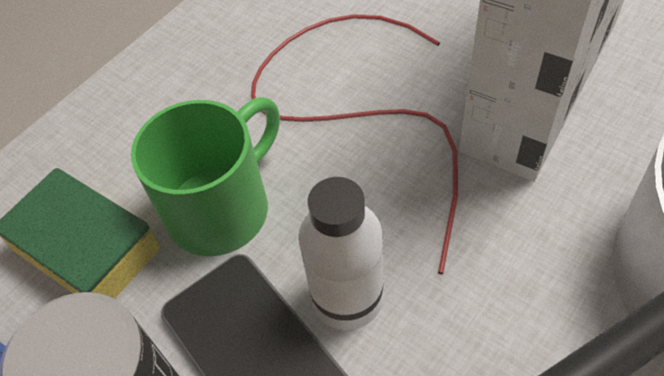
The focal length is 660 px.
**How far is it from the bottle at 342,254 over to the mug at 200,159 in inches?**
~7.1 in

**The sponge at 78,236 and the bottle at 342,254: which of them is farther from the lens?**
the sponge

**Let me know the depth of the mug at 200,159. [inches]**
~19.4 in

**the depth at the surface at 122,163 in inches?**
~20.5 in

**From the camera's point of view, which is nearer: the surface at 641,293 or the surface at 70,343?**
the surface at 70,343

